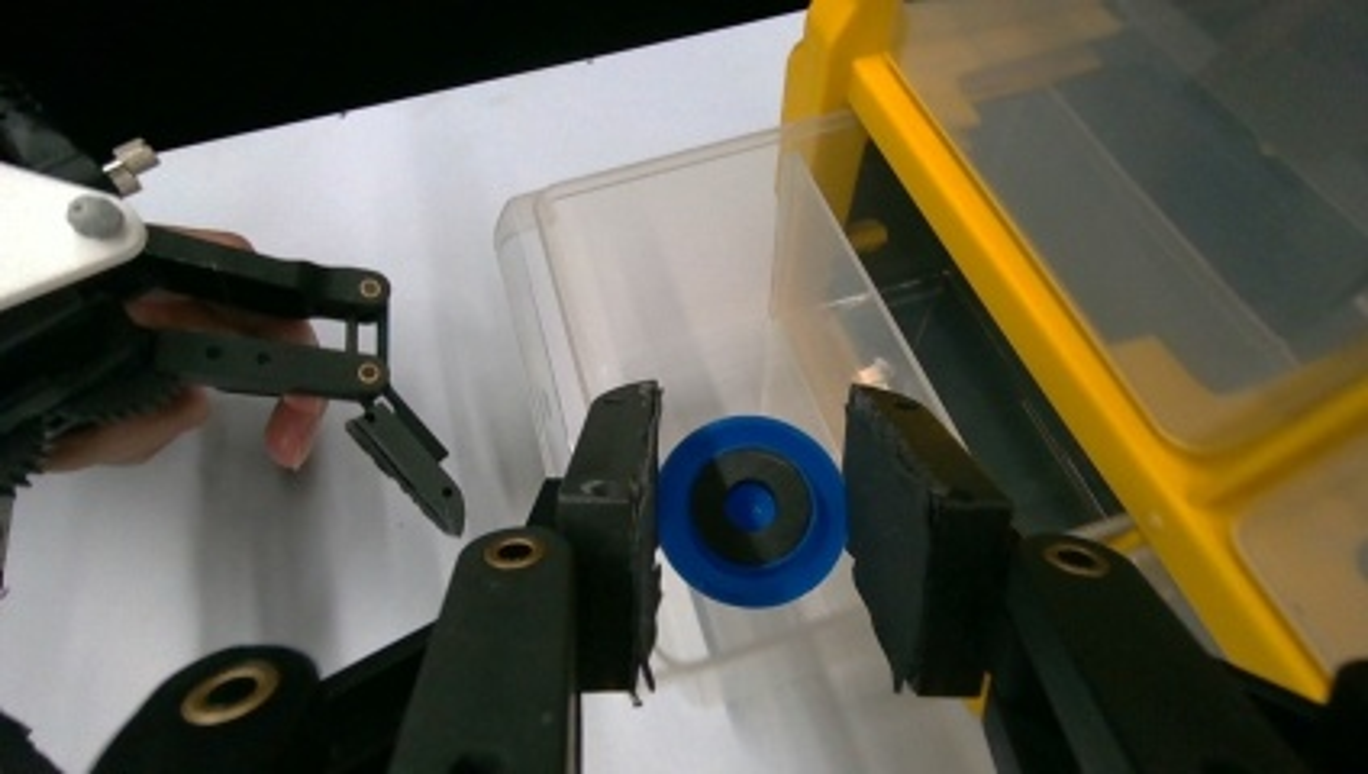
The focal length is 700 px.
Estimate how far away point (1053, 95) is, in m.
0.124
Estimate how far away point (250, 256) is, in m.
0.166
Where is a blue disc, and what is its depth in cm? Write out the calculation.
Position in the image: (766, 504)
Endpoints: (751, 417), (751, 604)
Span in pixels = 604 − 417 = 187 px
Actual span ≈ 2.3 cm
Distance = focal length × actual span / span in pixels = 700 × 2.3 / 187 = 8.6 cm
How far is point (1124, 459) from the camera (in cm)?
12.0
